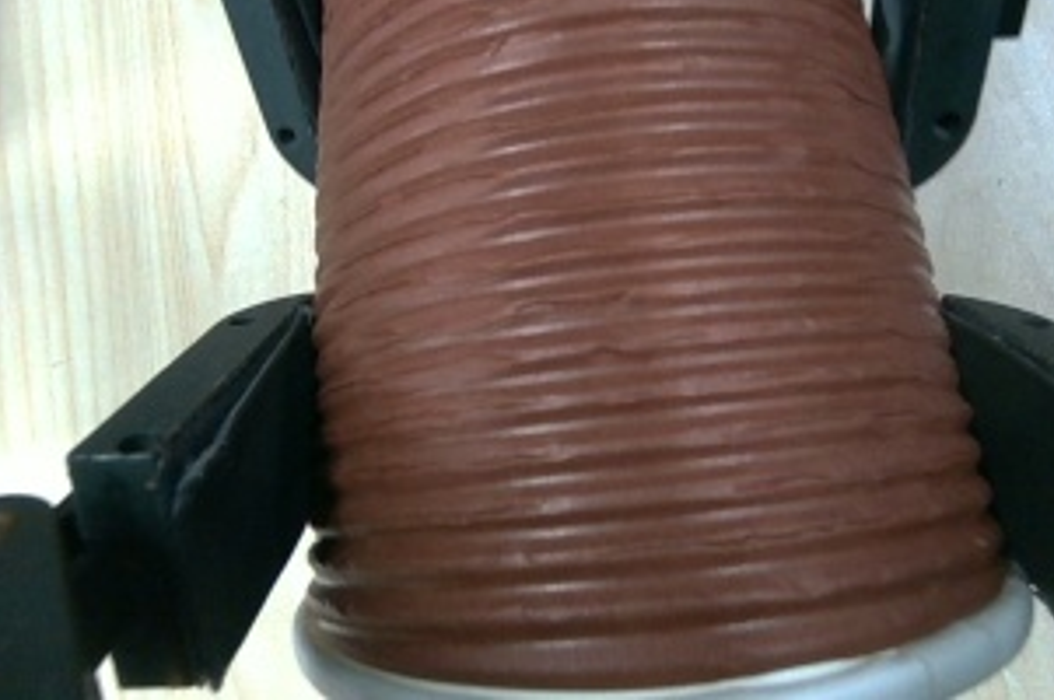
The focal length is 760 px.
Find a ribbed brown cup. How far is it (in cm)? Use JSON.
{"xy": [663, 491], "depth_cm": 6.0}
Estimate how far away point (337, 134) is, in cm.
8.4
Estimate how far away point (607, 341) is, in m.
0.063
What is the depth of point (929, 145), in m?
0.091
